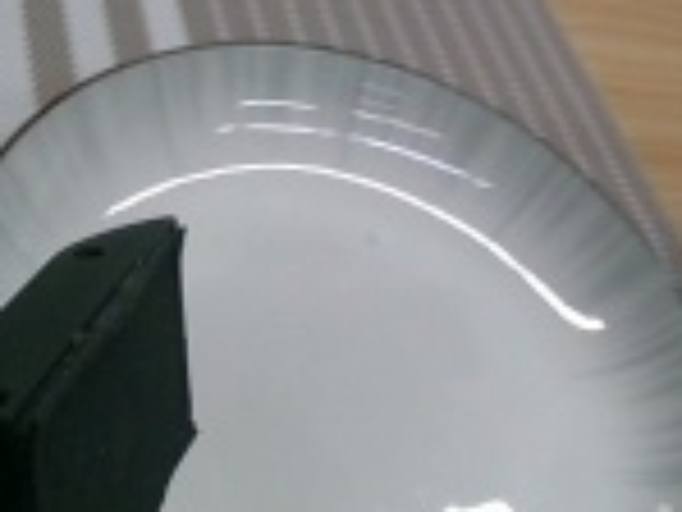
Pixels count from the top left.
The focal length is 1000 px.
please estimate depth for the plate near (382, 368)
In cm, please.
Around 24.7 centimetres.
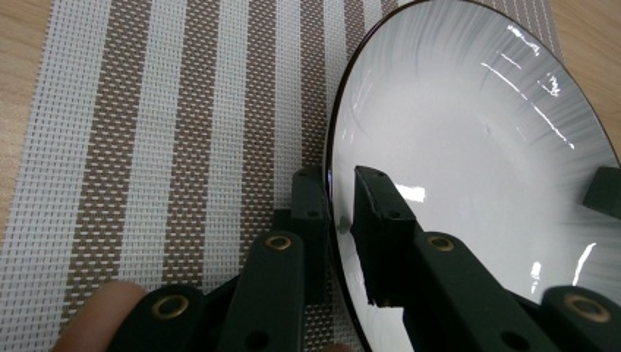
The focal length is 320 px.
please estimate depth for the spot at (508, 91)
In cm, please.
Around 16.6 centimetres.
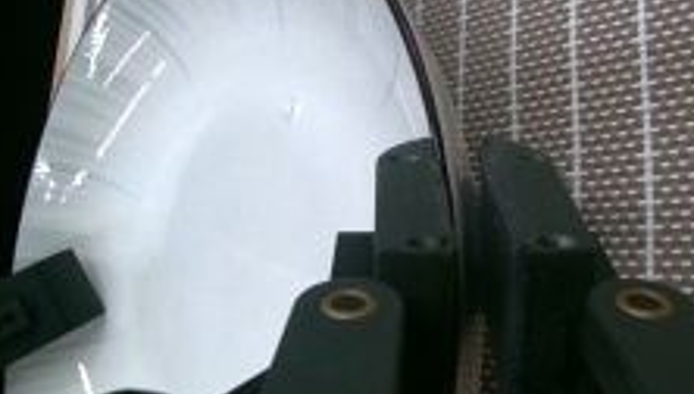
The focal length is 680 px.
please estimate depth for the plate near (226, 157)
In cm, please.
Around 18.9 centimetres.
